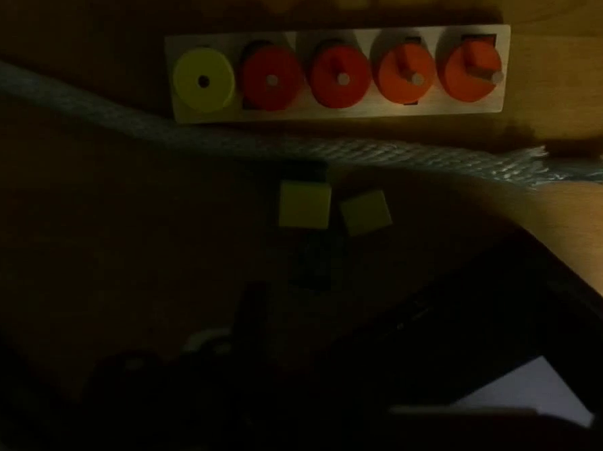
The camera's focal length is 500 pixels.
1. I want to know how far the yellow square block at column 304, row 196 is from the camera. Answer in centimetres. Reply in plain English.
The estimated depth of the yellow square block at column 304, row 196 from the camera is 32.1 cm.
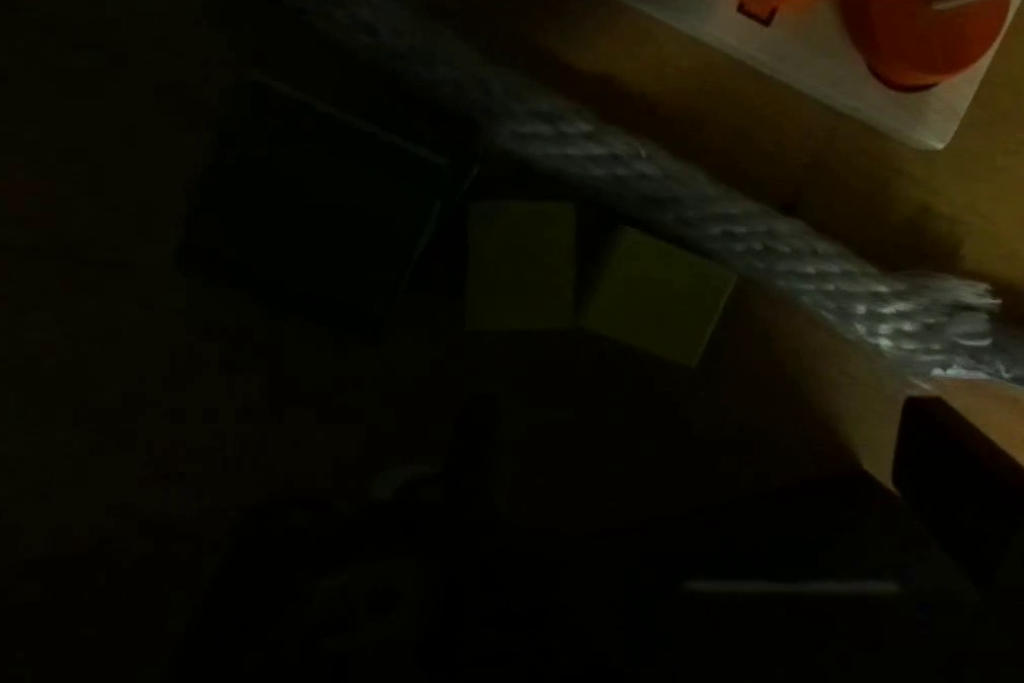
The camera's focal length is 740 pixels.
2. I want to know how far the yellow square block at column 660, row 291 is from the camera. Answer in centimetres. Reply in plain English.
The estimated depth of the yellow square block at column 660, row 291 from the camera is 18.7 cm.
